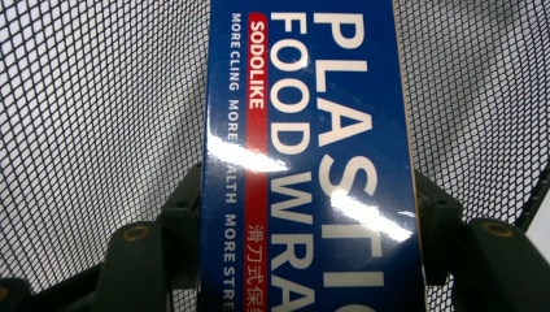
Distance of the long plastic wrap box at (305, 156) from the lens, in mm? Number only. 72
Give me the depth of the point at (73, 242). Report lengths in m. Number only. 0.192
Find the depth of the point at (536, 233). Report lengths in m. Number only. 0.156
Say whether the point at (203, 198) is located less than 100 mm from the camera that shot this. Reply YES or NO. YES
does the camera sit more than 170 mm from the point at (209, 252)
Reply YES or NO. NO
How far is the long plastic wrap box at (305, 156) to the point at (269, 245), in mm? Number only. 24
